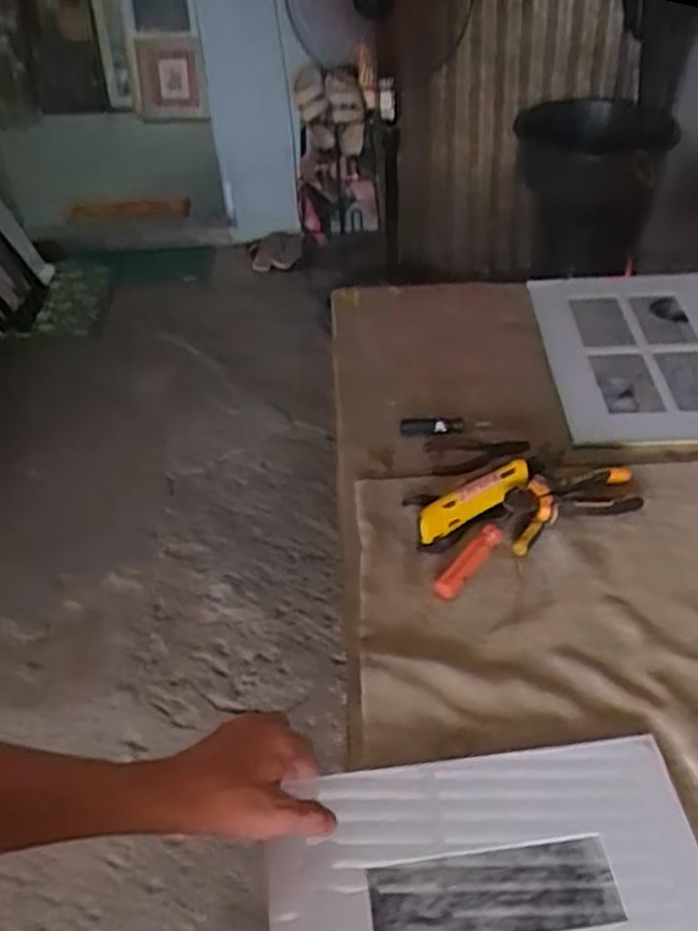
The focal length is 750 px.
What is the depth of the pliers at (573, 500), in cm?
73.3
